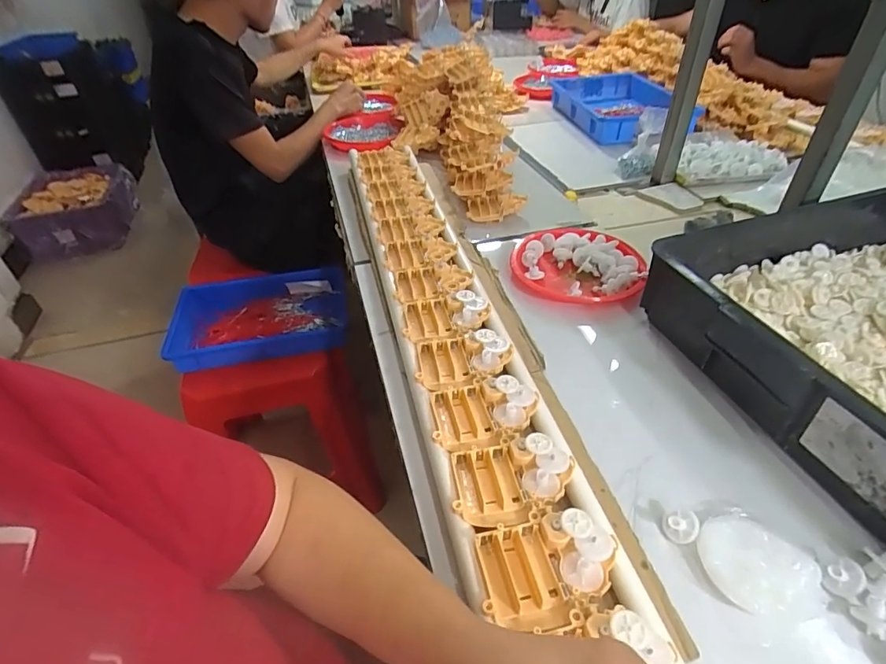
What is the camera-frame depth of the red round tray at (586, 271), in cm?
68.3
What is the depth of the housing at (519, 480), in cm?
40.0
